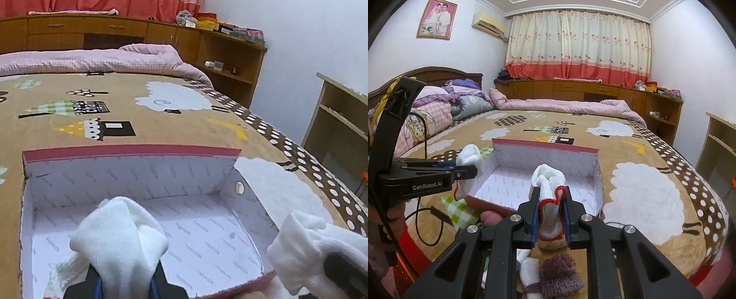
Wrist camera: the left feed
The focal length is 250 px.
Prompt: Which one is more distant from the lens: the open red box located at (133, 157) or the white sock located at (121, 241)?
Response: open red box

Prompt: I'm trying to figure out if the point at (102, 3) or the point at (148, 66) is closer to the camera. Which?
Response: point at (148, 66)

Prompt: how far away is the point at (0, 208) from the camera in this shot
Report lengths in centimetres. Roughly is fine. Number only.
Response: 25

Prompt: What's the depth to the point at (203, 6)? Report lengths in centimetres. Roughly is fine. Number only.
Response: 267

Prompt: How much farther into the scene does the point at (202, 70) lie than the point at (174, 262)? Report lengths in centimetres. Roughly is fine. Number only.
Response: 205

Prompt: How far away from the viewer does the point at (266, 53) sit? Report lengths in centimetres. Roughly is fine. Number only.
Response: 199

